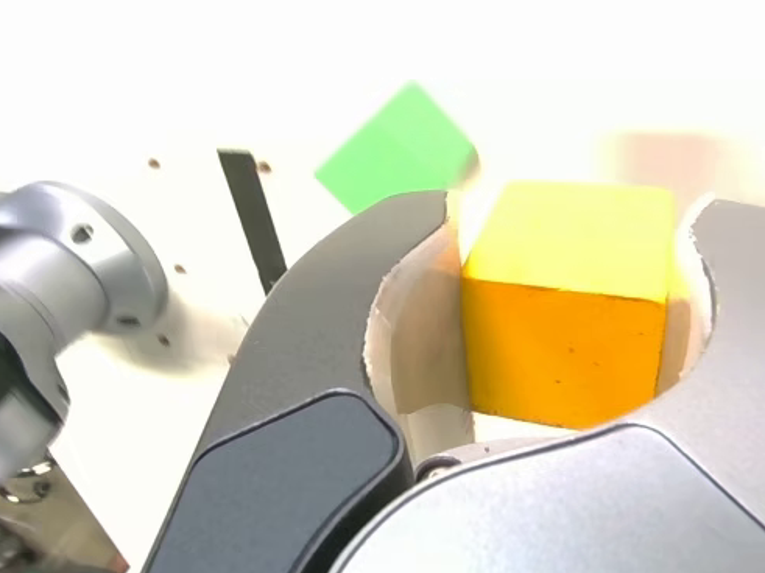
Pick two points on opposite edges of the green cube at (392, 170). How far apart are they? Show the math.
True size ≈ 5.3 cm
Endpoints: (350, 210), (447, 119)
Apparent size = √((447 − 350)² + (210 − 119)²) = 133 px
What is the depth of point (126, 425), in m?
0.46
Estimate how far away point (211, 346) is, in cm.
37.6
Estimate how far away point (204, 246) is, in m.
0.33
